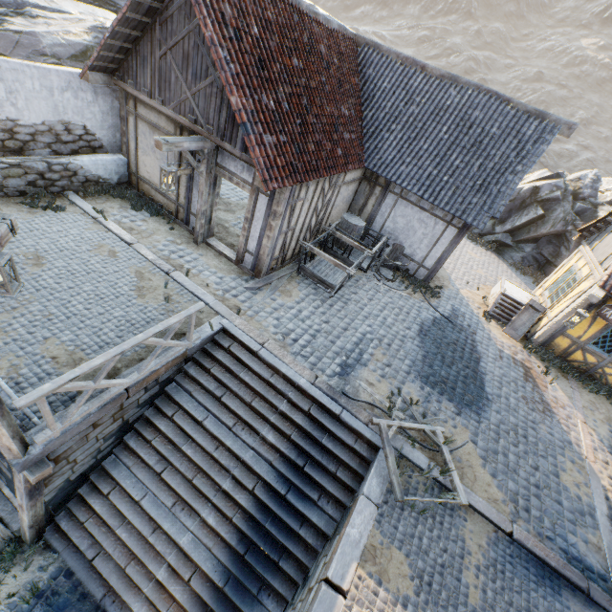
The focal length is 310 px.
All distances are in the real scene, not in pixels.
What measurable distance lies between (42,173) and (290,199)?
6787 millimetres

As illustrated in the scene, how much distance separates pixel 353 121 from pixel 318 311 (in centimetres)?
635

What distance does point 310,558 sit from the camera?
572 cm

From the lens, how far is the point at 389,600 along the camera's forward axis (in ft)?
14.8

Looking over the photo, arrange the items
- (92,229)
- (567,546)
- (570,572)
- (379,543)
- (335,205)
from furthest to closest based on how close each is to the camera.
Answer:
(335,205)
(92,229)
(567,546)
(570,572)
(379,543)

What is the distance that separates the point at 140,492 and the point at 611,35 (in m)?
118

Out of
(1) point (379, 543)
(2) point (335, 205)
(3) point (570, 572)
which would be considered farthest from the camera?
(2) point (335, 205)

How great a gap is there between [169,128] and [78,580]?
1023 cm

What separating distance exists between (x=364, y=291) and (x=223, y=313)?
195 inches

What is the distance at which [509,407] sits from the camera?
836 cm

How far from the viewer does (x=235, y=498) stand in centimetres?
606

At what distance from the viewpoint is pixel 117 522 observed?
6059 millimetres

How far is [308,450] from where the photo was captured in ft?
20.5

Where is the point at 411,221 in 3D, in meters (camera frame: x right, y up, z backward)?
(3.84, 3.07, -11.12)

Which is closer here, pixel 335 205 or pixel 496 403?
pixel 496 403

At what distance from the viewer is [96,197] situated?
9234mm

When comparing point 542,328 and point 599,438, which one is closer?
point 599,438

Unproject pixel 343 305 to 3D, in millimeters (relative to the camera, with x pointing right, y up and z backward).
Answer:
(1150, 15, -9312)

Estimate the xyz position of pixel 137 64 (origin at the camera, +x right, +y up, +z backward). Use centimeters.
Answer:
(-409, 585, -742)

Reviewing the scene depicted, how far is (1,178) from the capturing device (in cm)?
769

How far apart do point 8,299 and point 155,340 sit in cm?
335

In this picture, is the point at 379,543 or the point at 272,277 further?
the point at 272,277

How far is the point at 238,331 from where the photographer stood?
721cm
